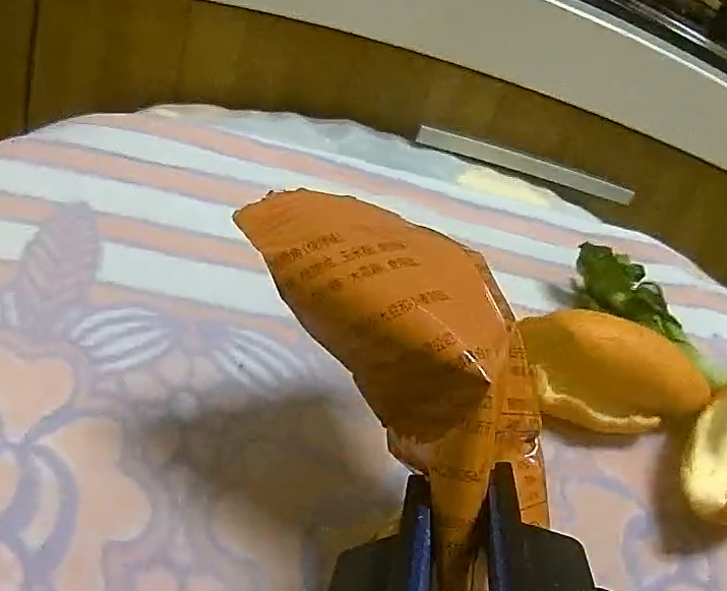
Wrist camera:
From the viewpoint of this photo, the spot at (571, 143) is 35 cm away.
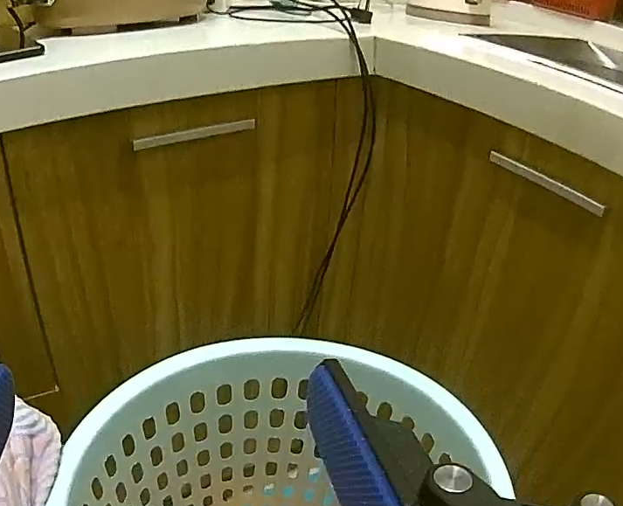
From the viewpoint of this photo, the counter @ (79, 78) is 44 cm away.
